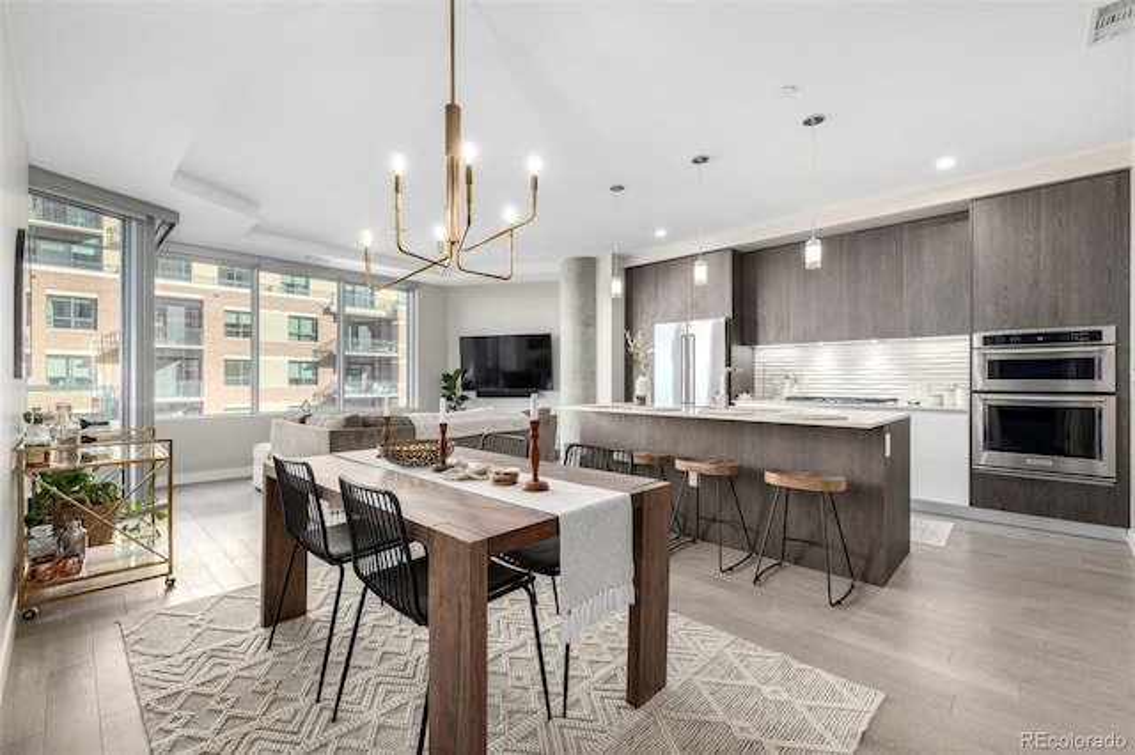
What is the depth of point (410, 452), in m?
2.684
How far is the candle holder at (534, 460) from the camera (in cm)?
212.1
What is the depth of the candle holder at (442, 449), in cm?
261.5
